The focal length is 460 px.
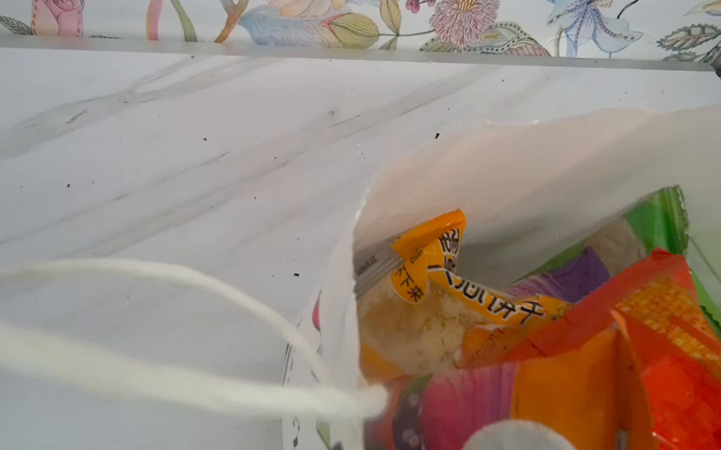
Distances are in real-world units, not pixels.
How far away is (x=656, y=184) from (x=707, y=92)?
61.8 cm

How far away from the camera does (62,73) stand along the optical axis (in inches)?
17.25

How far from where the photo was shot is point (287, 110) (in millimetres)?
474

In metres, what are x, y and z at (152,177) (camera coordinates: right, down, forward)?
(-0.181, -0.039, 0.405)

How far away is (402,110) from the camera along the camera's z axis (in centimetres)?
50.9

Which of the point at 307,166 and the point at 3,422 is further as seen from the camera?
the point at 307,166

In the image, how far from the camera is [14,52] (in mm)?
438

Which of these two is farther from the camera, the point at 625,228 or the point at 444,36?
the point at 444,36

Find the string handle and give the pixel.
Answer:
(104, 335)

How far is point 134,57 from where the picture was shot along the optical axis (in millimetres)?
467

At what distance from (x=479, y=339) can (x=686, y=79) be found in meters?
0.69

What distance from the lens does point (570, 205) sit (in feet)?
0.64

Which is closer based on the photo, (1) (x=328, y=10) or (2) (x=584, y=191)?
(2) (x=584, y=191)

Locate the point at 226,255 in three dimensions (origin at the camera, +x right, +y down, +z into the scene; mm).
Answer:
(-110, 22, 384)

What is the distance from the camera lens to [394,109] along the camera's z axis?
0.51 m

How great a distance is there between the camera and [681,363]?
0.432ft

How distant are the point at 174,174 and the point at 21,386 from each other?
7.22 inches

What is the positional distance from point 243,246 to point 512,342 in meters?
0.27
